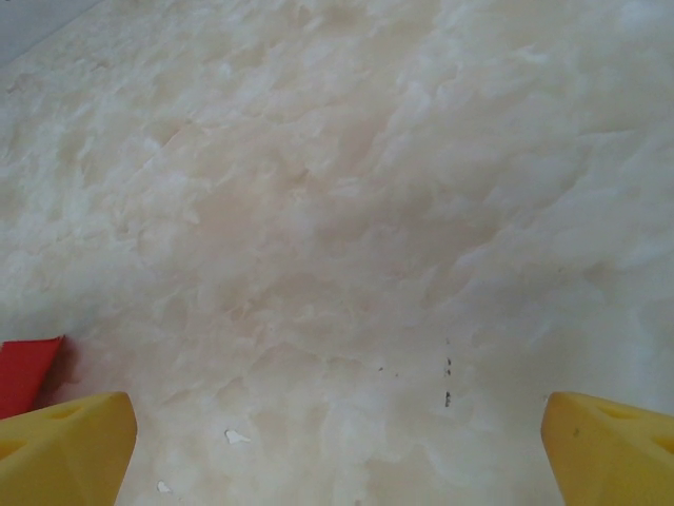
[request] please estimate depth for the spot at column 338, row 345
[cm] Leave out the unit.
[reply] 21.2
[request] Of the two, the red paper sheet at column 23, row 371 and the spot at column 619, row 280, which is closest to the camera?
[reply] spot at column 619, row 280
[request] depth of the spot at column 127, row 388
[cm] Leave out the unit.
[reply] 26.0
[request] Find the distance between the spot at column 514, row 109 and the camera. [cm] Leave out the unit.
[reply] 21.6
